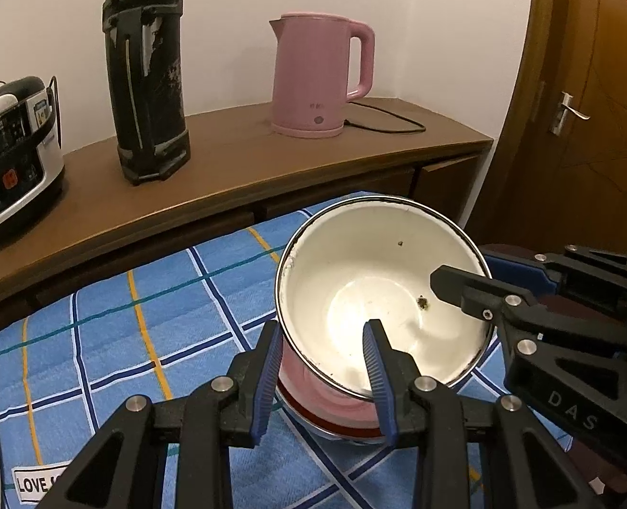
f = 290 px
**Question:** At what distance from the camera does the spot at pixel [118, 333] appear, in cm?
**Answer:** 23.2

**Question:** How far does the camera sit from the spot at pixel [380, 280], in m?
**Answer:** 0.180

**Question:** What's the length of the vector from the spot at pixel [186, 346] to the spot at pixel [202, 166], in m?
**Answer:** 0.270

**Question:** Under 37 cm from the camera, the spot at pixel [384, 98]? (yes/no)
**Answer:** no

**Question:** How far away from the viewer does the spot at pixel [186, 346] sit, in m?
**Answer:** 0.237

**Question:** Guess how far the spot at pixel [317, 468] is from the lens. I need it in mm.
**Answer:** 173

